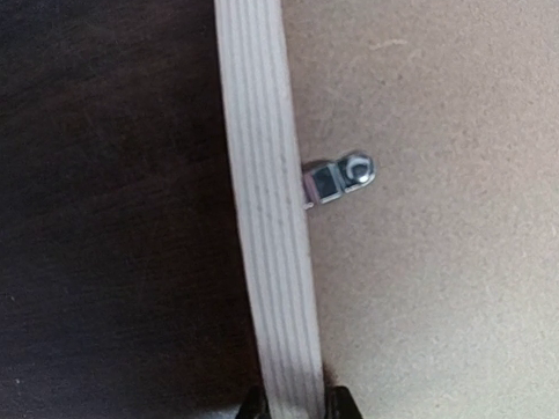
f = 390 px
Question: Give the depth of the brown backing board at (493, 261) relative to the camera. I need it in inches. Just the number.
Answer: 4.0

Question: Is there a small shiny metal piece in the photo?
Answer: Yes, there is.

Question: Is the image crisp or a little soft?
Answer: A little soft.

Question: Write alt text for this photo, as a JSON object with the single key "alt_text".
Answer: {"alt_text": "Close-up of a pale ridged strip running between a dark surface and a tan board, with a small metal clip beside the strip and dark gripper tips at the bottom edge."}

